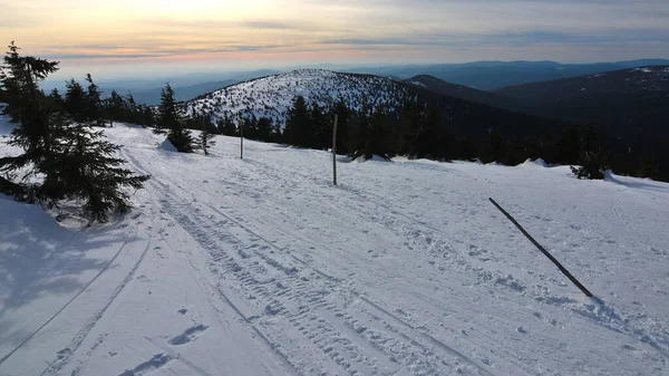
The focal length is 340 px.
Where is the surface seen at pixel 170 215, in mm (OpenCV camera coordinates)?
(-5083, 861, 10641)

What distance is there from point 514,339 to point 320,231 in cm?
543

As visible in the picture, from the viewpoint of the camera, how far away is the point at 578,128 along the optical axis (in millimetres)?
40594

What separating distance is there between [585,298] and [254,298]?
5818 millimetres

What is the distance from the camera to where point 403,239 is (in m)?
8.90

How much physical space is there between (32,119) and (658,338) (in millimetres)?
14510

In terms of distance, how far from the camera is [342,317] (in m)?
5.48

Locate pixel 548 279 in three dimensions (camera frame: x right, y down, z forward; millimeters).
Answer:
(4184, 1791, 6746)

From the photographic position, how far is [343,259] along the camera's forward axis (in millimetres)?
7668

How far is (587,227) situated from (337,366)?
9.21 m

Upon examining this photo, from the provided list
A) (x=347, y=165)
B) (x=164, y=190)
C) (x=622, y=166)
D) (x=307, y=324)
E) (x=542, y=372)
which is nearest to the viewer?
(x=542, y=372)

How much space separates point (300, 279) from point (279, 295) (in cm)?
67

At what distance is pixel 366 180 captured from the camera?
53.9 ft

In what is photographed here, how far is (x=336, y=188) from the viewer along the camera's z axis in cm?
1464

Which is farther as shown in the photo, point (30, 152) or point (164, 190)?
point (164, 190)

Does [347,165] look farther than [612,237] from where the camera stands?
Yes

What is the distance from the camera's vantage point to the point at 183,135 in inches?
1427

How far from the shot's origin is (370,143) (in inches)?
1244

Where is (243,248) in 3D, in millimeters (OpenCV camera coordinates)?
(-2142, 1419, 8117)

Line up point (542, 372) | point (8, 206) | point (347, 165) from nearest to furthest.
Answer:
point (542, 372)
point (8, 206)
point (347, 165)

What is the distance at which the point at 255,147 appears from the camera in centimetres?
4159

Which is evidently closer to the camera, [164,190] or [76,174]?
[76,174]

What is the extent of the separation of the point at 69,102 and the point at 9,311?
57.7 metres
